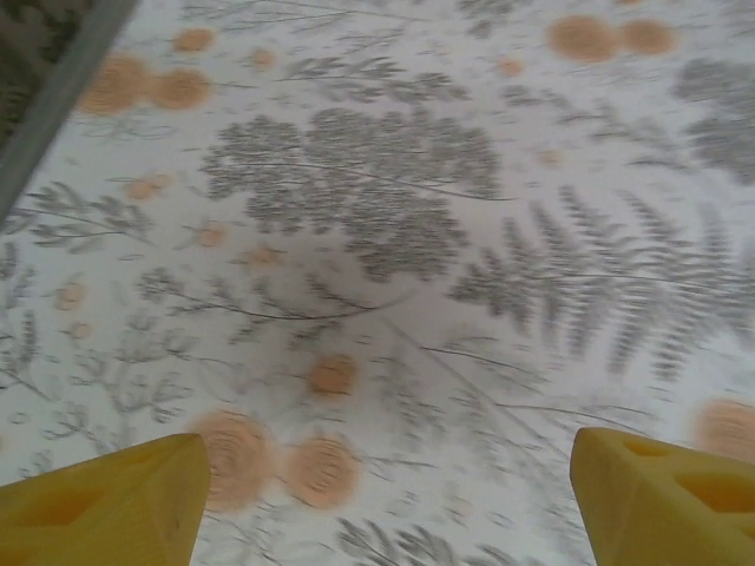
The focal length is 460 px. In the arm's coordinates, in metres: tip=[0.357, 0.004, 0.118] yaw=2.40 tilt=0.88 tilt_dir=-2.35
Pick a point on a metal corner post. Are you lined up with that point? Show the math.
Metal corner post: pixel (53, 94)
Where the gripper would land if lowered vertically: (379, 471)
Offset right in the picture ≈ -0.184 m
Offset up in the picture ≈ 0.201 m
Picture right, in the arm's axes = (cos(yaw), sin(yaw)) = (cos(2.40), sin(2.40)) = (-0.737, 0.675)
Picture up, in the arm's axes = (-sin(yaw), cos(yaw)) = (-0.675, -0.737)
Move = offset right * picture right + offset up * picture up = -0.184 * (-0.737, 0.675) + 0.201 * (-0.675, -0.737) = (0.000, -0.272) m
New position = tip + move = (0.357, 0.004) + (0.000, -0.272) = (0.357, -0.268) m
Length of the move = sqrt(0.000^2 + (-0.272)^2) = 0.272 m
Lined up (within 0.02 m)? 0.272 >= 0.02, so no
